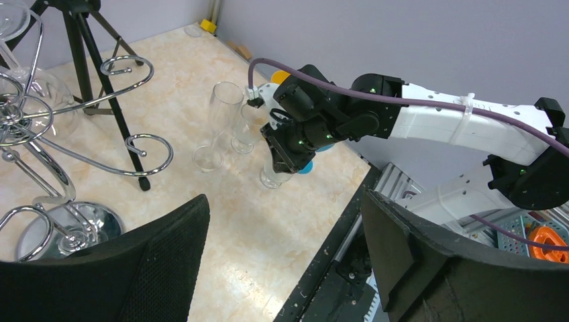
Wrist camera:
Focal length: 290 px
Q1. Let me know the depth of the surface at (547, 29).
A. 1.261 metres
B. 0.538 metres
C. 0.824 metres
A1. B

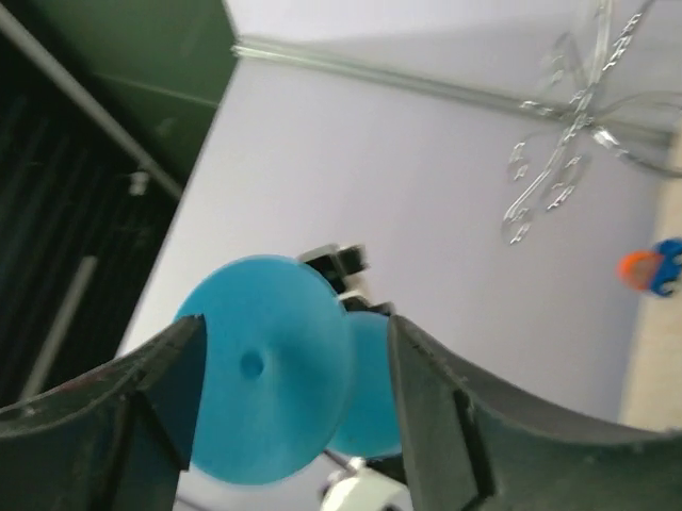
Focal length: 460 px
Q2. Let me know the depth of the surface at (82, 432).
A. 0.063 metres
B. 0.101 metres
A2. A

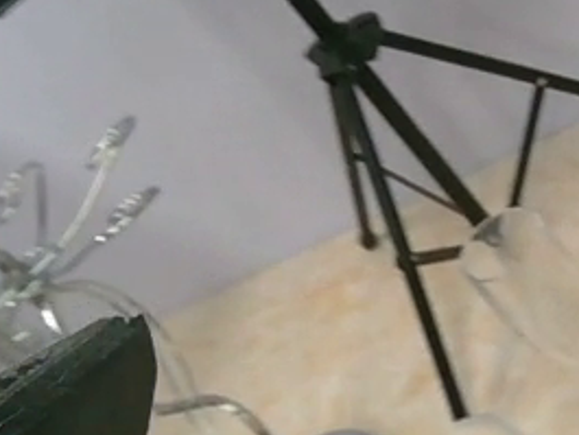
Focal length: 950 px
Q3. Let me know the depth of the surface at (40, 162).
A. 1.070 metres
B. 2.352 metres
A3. A

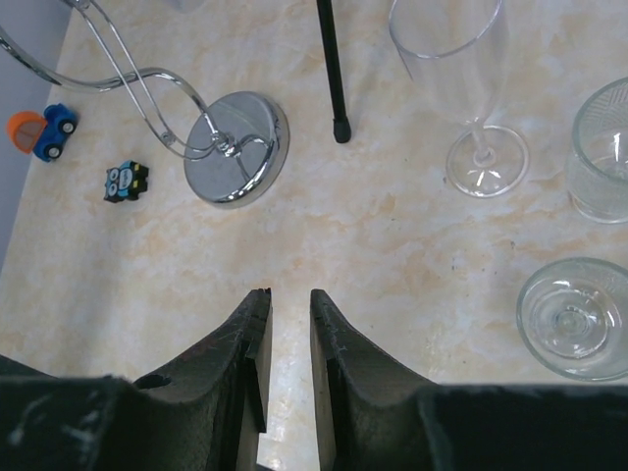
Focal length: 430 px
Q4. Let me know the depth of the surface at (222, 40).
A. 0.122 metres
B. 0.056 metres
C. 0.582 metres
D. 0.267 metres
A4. C

